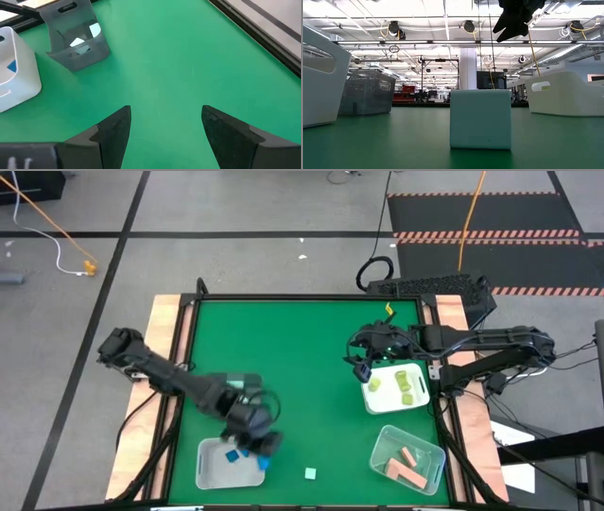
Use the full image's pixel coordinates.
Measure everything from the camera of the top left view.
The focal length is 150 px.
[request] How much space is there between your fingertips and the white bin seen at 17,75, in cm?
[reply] It measures 35.1cm.
